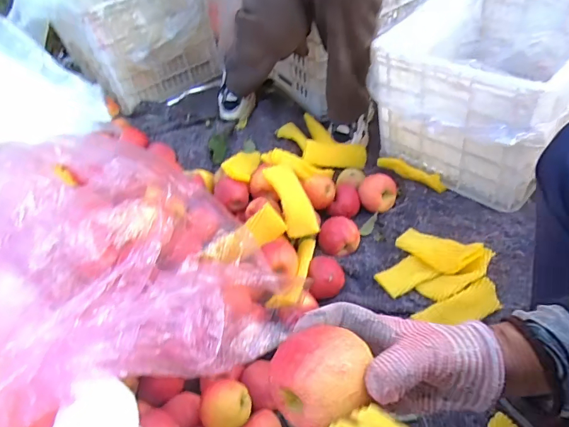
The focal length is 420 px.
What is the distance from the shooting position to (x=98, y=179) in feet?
1.902

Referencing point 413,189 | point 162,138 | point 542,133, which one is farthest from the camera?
point 162,138

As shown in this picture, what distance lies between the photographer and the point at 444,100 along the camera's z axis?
0.827 m

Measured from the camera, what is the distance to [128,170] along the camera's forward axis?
23.26 inches

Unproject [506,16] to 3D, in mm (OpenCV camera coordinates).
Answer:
(634, -563, 1160)

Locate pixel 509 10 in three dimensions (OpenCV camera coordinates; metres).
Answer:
(0.641, -0.579, 1.160)

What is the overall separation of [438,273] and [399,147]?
14.49 inches

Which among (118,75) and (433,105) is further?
(118,75)

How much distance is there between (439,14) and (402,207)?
664mm

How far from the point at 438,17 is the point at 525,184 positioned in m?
0.635

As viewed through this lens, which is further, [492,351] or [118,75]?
[118,75]

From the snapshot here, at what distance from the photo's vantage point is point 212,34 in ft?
4.082

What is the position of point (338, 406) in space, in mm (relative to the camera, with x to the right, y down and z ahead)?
(34, 122, 266)

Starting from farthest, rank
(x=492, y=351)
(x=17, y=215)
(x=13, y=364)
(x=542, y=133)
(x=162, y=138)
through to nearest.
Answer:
(x=162, y=138) > (x=542, y=133) > (x=17, y=215) > (x=13, y=364) > (x=492, y=351)

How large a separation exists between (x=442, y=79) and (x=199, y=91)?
0.837 m

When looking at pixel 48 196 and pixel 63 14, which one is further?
pixel 63 14

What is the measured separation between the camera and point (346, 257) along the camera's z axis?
826mm

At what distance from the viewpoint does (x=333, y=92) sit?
100.1 cm

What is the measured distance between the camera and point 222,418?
61.2cm

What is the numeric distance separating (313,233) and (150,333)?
378 mm

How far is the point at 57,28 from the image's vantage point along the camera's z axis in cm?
110.0

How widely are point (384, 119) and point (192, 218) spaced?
52.1cm

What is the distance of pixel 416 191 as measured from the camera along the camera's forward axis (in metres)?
0.943
